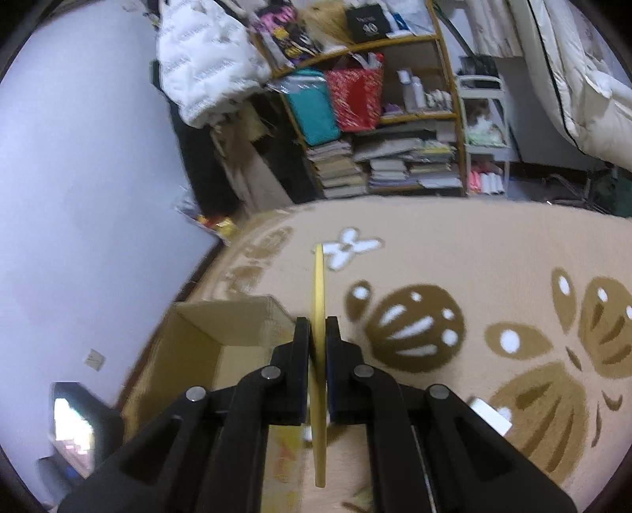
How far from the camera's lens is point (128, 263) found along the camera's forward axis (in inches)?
33.96

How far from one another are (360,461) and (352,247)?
0.30 m

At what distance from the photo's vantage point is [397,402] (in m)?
0.06

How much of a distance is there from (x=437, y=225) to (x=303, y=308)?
241 millimetres

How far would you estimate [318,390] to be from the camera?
0.10 m

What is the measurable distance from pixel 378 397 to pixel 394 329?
0.700 feet

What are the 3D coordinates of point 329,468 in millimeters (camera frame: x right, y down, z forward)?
(13, 207, 177)

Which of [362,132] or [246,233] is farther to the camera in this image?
[362,132]

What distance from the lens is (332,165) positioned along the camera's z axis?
101.1 centimetres

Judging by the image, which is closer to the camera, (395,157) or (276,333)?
(276,333)

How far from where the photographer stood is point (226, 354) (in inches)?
12.26

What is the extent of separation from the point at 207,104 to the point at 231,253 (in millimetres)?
500

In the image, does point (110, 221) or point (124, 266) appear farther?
point (124, 266)

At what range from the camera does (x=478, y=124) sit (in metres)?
0.69

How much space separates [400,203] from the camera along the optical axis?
1.378 feet

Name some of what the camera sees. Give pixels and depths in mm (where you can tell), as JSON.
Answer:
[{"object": "crowded bookshelf", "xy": [395, 130], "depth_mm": 863}, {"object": "small white block", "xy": [489, 418]}, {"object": "box", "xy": [213, 327], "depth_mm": 276}, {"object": "white padded jacket", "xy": [205, 59]}]

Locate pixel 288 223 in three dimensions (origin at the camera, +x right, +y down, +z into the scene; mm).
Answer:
(-60, -82, 522)

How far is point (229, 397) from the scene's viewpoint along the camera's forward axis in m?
0.07
